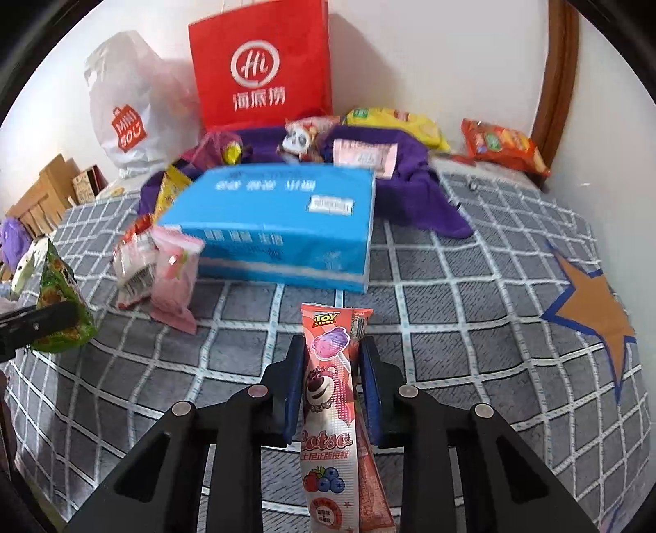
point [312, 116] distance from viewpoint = 13.6 inches
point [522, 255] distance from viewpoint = 7.8 inches
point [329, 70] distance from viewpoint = 12.5 inches
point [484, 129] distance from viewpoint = 14.2 inches
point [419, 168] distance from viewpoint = 8.8 inches
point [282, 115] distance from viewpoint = 13.6 inches
